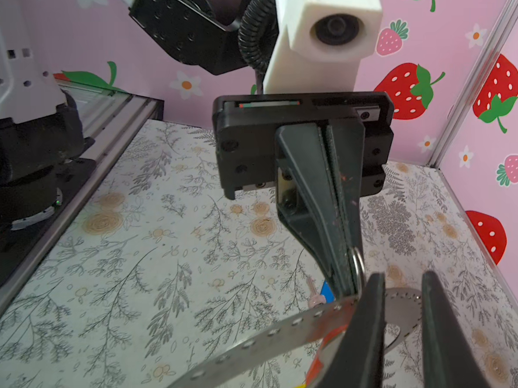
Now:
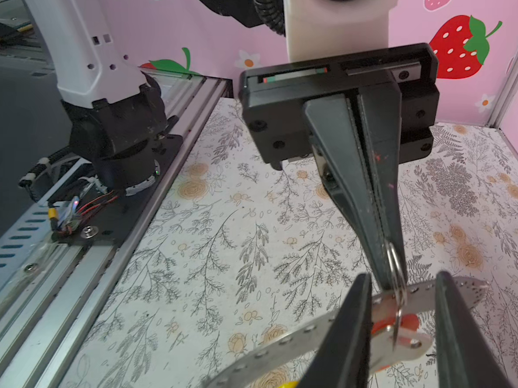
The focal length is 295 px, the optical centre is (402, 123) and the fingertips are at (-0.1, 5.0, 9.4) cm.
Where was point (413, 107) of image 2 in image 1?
[370, 144]
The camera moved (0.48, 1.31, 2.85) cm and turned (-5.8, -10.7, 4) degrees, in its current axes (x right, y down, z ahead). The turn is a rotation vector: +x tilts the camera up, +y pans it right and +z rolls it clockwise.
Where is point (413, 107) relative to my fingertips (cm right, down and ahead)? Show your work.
In image 1: (370, 144)
Lens distortion: small, but non-square pixels can throw off triangulation
Depth by eye ≈ 17.2 cm
Right of the camera = (x - centre x) * depth / focal length = (413 - 402) * 17.2 / 295 = 0.6 cm
Down from the camera = (y - centre y) * depth / focal length = (107 - 123) * 17.2 / 295 = -0.9 cm
From the fingertips = (right, down, depth) - fingertips = (0.6, -0.9, 17.2) - (-0.1, 5.0, 9.4) = (0.7, -5.9, 7.8) cm
Would the fingertips close on that exact spot? no
